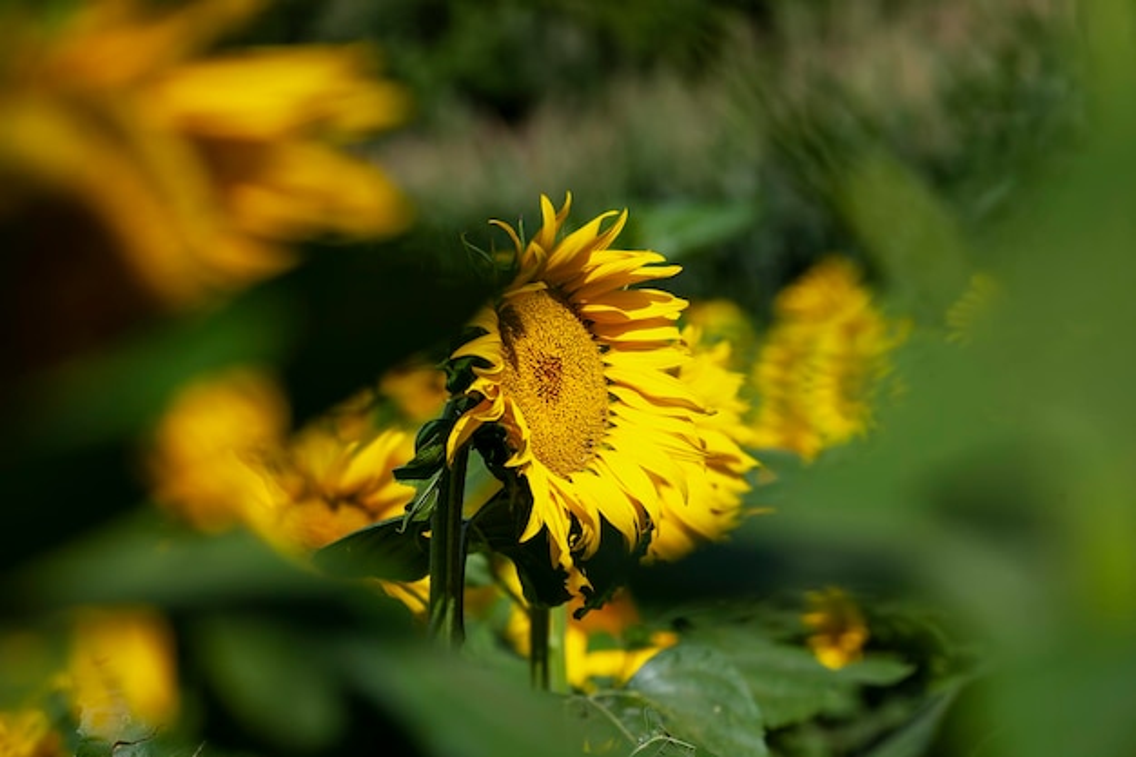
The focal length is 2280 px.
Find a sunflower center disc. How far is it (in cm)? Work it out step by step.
Pixel: (554, 380)
Endpoints: (530, 293), (579, 469)
Span in the image = √((579 - 530)² + (469 - 293)²) = 183 px
Actual span ≈ 9.9 cm
Depth = focal length × actual span / span in the image = 2280 × 9.9 / 183 = 123.3 cm
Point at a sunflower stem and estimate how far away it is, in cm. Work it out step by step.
Pixel: (449, 556)
Endpoints: (445, 641), (463, 445)
Span in the image = √((463 - 445)² + (641 - 445)²) = 197 px
Actual span ≈ 10.0 cm
Depth = focal length × actual span / span in the image = 2280 × 10.0 / 197 = 115.7 cm
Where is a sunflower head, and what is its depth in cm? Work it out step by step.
Pixel: (581, 389)
Endpoints: (570, 196), (585, 581)
Span in the image = √((585 - 570)² + (581 - 196)²) = 385 px
Actual span ≈ 20.8 cm
Depth = focal length × actual span / span in the image = 2280 × 20.8 / 385 = 123.2 cm
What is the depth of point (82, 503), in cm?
60.4
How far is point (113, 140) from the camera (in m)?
0.612
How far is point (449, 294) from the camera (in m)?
0.619
